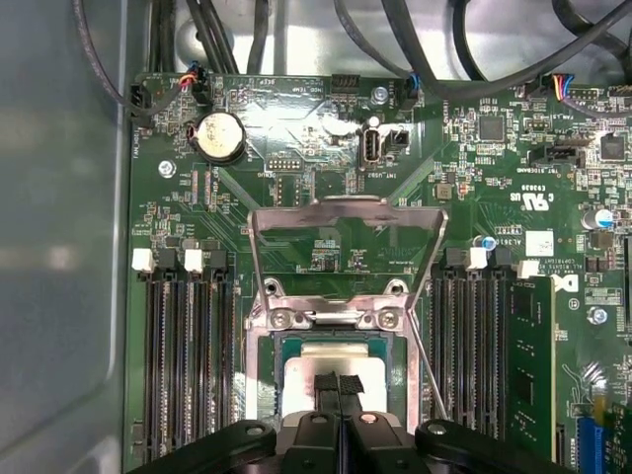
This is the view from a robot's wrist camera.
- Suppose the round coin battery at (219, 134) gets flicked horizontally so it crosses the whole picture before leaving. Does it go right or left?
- Right.
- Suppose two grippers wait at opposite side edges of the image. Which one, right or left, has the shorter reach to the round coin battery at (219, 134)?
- Left.
